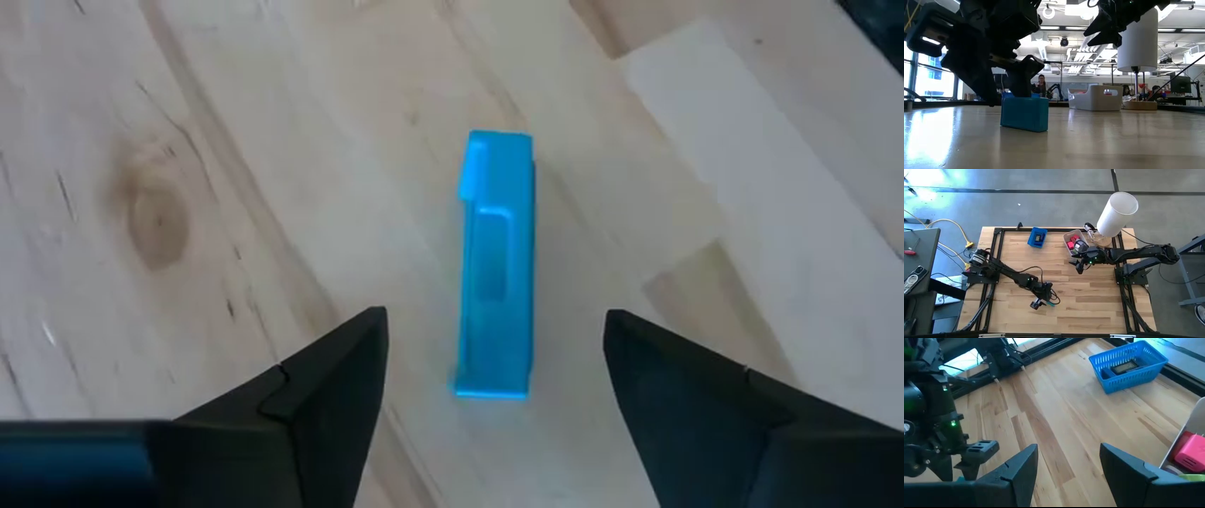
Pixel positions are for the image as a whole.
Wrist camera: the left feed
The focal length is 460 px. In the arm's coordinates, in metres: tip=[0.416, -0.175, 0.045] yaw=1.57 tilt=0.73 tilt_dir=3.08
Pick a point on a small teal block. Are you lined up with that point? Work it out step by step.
Small teal block: pixel (495, 268)
Going straight down, the gripper lands at: (497, 337)
Error right in the image ≈ -0.002 m
Error up in the image ≈ 0.013 m
Image right, in the arm's axes = (cos(yaw), sin(yaw)) = (cos(1.57), sin(1.57)) = (0.001, 1.000)
Image up, in the arm's axes = (-sin(yaw), cos(yaw)) = (-1.000, 0.001)
Move = error right × image right + error up × image up = -0.002 × (0.001, 1.000) + 0.013 × (-1.000, 0.001) = (-0.013, -0.002) m
Target = tip + move = (0.416, -0.175) + (-0.013, -0.002) = (0.403, -0.177) m
Length of the move = √((-0.013)² + (-0.002)²) = 0.013 m
Lined up (within 0.02 m)? 0.013 < 0.02, so yes
